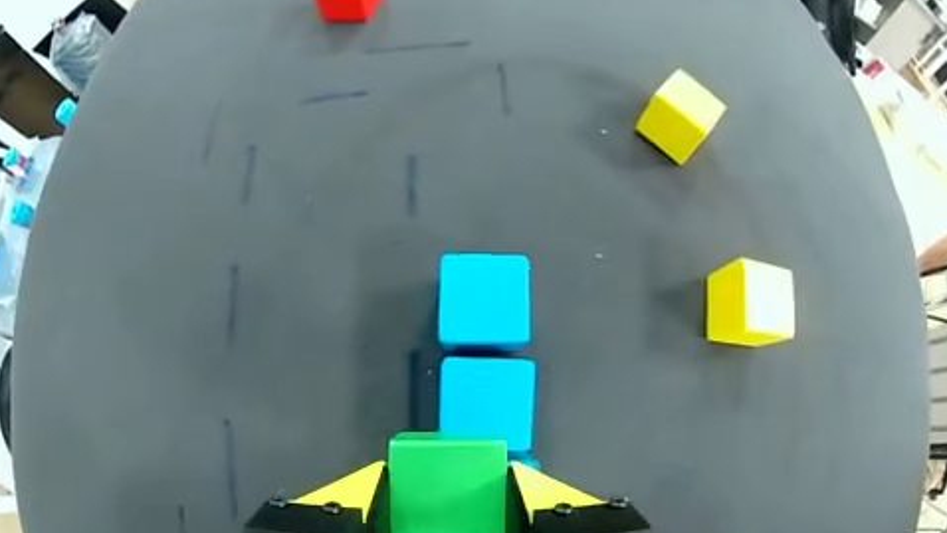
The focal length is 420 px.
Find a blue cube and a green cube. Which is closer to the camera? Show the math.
Blue cube: pixel (482, 312), depth ≈ 13.7 cm
Green cube: pixel (448, 484), depth ≈ 10.0 cm
Comparison: 10.0 < 13.7
Closer to the camera: green cube
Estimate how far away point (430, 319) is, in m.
0.17
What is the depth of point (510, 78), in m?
0.19
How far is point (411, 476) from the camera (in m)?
0.10
